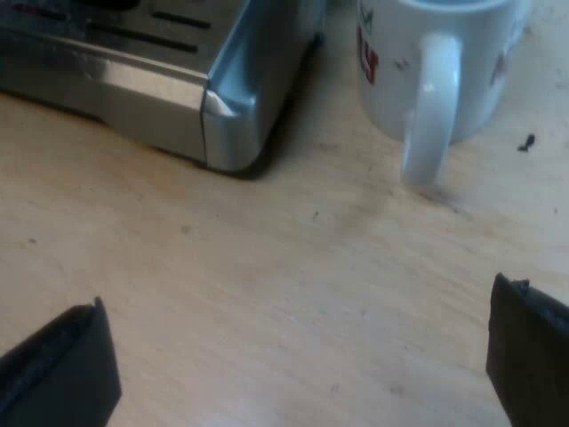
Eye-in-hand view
viewer distance to the spot at x=210, y=258 ... 286 millimeters
distance camera to the mug at x=444, y=62 ... 225 millimeters
measured depth of the spot at x=47, y=399 ... 79 millimeters
the spot at x=262, y=286 z distance from camera ... 277 millimeters
the spot at x=261, y=103 observed depth ... 273 millimeters
